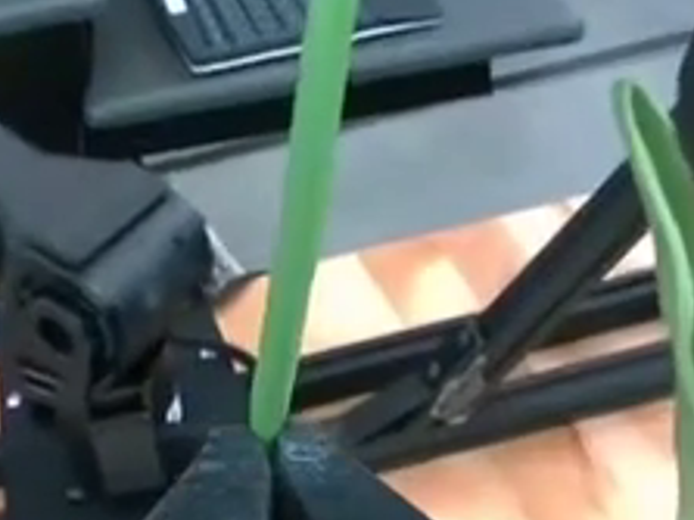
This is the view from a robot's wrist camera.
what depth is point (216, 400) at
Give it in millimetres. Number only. 482
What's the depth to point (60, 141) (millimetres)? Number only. 750
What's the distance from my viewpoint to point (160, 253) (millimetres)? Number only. 406
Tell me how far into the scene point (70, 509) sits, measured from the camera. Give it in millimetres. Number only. 445
